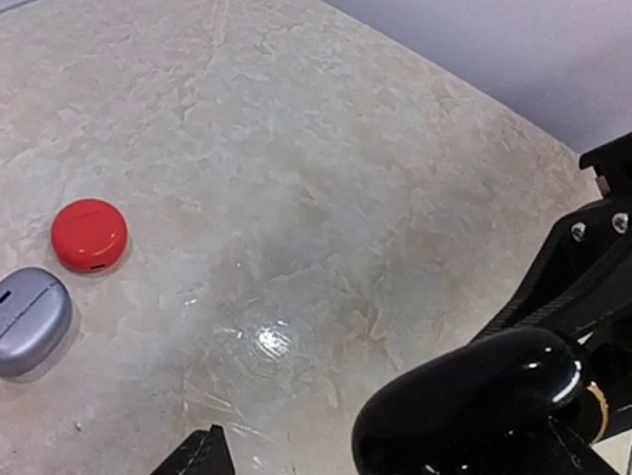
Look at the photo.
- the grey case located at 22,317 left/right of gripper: left
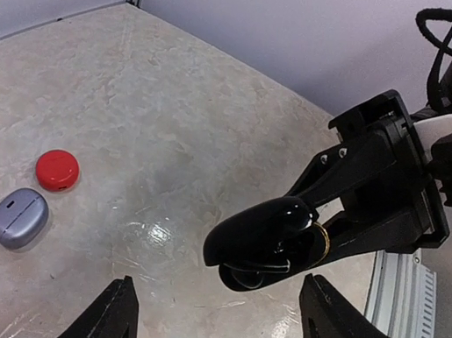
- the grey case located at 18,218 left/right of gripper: left
